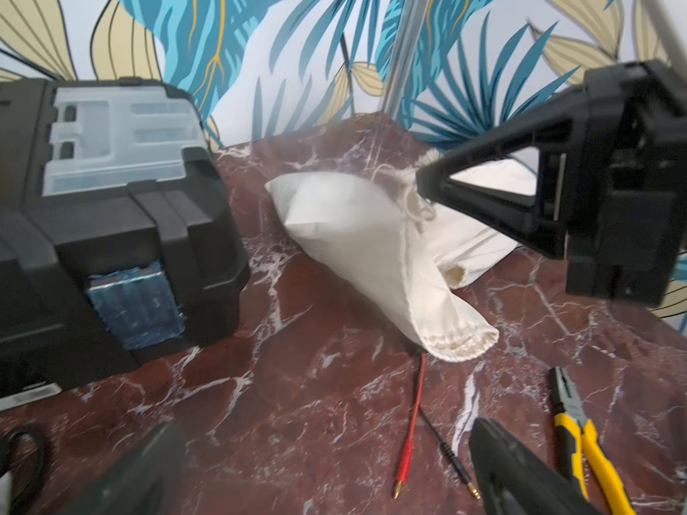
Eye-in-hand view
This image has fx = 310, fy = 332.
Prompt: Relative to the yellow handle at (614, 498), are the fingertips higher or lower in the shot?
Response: higher

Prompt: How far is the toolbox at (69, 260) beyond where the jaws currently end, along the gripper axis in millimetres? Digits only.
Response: 103

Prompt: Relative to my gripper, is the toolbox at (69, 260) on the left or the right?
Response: left

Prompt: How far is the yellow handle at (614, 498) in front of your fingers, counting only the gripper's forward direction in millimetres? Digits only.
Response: 98

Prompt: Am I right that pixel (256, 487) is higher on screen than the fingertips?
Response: no

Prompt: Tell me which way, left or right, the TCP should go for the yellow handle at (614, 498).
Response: right

